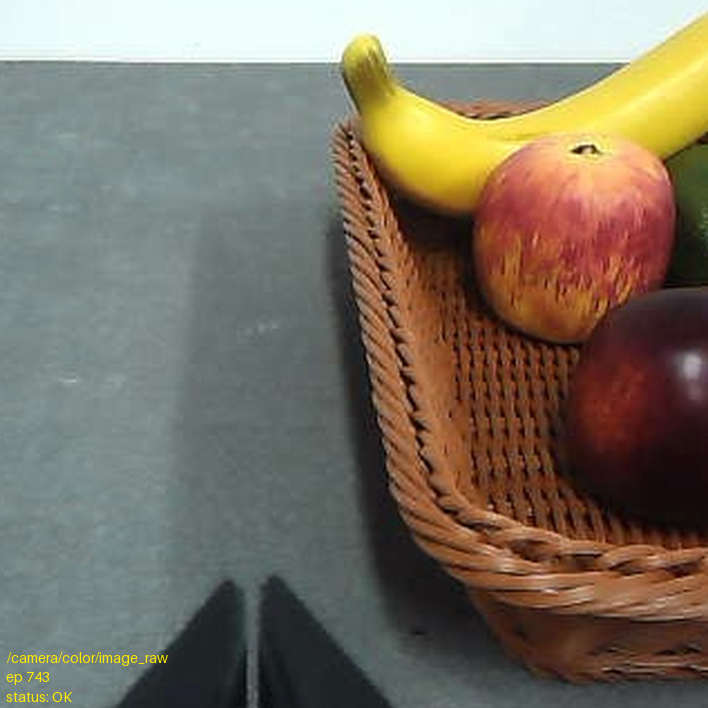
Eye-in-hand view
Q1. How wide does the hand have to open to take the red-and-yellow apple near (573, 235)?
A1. Around 2.7 in

